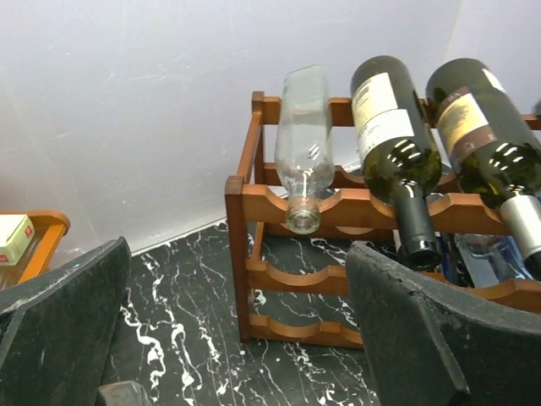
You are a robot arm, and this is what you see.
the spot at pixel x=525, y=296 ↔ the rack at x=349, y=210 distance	219 mm
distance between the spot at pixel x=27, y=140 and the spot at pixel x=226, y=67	312 mm
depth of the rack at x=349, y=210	345 mm
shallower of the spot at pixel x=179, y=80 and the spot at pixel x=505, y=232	The spot at pixel x=505, y=232
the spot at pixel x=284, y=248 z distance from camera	645 mm
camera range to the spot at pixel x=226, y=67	577 mm
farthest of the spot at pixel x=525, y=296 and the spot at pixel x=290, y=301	The spot at pixel x=290, y=301
